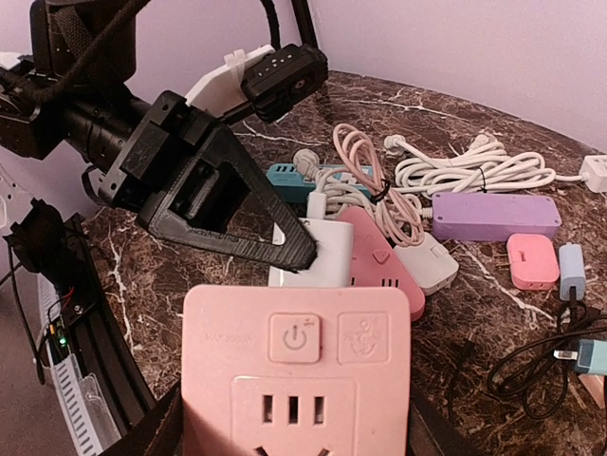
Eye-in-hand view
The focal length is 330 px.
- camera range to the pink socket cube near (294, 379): 74 millimeters
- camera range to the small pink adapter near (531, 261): 279 millimeters
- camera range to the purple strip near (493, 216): 315 millimeters
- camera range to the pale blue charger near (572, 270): 233 millimeters
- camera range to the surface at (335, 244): 164 millimeters
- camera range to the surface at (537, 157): 324 millimeters
